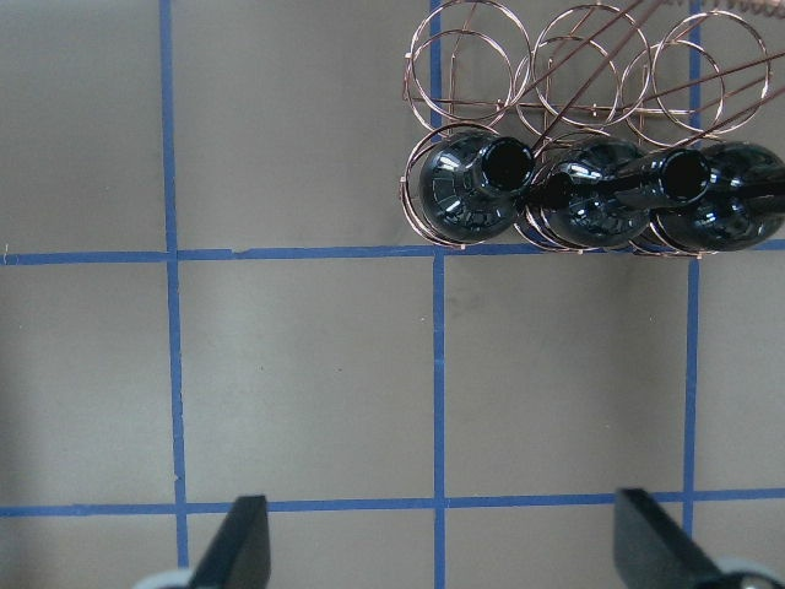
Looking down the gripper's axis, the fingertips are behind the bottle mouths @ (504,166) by 12 cm.
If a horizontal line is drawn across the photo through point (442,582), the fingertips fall above it.
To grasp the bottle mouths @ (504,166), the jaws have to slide right.
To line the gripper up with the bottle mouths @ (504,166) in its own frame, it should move 4 cm right and 11 cm up.
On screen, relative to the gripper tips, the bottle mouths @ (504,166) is higher.
